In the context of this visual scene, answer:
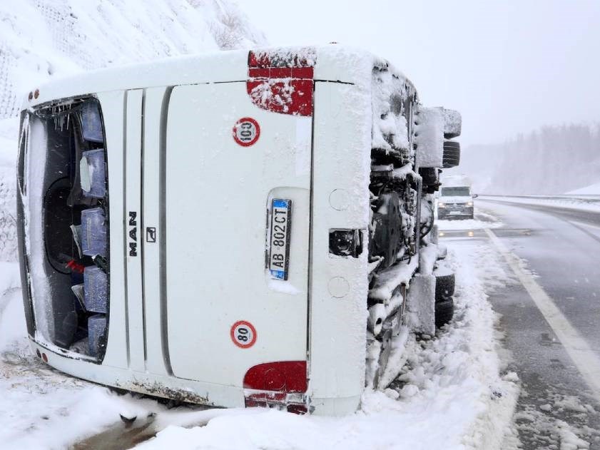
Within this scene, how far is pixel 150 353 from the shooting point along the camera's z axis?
2.72 metres

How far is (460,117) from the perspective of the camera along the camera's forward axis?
528cm

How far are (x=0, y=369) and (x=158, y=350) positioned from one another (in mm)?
1583

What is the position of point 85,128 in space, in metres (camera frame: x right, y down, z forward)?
(-1.47, -0.66, 3.17)

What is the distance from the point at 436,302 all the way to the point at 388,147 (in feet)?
7.81

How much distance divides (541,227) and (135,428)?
15.6 meters

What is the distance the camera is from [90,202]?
141 inches

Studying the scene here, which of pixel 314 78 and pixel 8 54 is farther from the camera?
pixel 8 54

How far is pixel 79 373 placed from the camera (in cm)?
305

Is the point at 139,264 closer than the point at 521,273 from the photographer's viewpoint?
Yes

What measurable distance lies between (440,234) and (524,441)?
11952mm

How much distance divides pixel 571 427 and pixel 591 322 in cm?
262

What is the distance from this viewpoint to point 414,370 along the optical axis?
11.7 ft

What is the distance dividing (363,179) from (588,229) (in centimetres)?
1473

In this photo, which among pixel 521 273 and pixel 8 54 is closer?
pixel 521 273

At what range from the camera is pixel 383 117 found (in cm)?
284

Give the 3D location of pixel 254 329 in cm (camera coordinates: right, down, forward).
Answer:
(-24, 55, 250)

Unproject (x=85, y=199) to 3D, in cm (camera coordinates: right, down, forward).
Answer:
(-163, -20, 352)

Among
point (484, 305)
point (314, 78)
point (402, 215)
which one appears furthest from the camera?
point (484, 305)

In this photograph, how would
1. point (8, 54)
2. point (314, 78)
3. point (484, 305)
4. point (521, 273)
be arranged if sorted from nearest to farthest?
1. point (314, 78)
2. point (484, 305)
3. point (521, 273)
4. point (8, 54)

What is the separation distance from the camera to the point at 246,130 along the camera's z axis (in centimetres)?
244

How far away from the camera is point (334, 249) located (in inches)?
94.6

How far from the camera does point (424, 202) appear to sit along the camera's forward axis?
5142mm
